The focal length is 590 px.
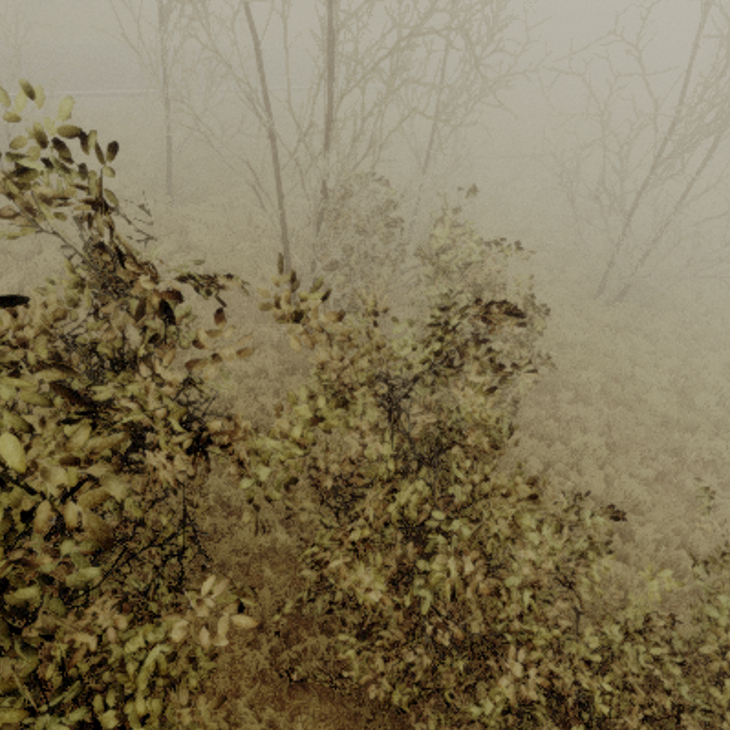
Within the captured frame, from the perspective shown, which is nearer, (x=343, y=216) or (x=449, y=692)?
(x=449, y=692)

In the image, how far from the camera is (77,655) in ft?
9.48

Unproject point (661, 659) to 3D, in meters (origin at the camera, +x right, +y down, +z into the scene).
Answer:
(2.08, 2.04, 4.35)

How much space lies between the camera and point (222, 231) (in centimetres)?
1419

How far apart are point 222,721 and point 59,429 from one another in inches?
189

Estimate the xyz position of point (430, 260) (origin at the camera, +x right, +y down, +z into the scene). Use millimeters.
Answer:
(836, -1356, 7336)

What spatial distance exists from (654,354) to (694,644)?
8.97 m

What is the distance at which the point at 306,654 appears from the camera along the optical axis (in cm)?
726

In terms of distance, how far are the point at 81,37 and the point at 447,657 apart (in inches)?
1238

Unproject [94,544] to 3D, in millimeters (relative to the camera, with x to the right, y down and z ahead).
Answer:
(-1307, 847, 2923)

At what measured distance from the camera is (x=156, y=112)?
18781 millimetres

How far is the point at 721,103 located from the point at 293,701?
12387mm

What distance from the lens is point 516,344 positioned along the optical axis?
728 cm

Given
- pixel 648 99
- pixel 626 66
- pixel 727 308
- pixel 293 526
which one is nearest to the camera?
pixel 293 526

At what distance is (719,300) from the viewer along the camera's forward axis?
14965 millimetres

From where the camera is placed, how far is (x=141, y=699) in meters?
3.71

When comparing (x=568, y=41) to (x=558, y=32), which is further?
(x=558, y=32)

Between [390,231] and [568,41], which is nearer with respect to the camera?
[390,231]

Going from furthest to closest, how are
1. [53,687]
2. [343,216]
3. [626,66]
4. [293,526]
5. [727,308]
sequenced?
[626,66] → [727,308] → [343,216] → [293,526] → [53,687]

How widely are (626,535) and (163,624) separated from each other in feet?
27.0

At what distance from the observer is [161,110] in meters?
20.3

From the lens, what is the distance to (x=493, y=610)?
4.52m
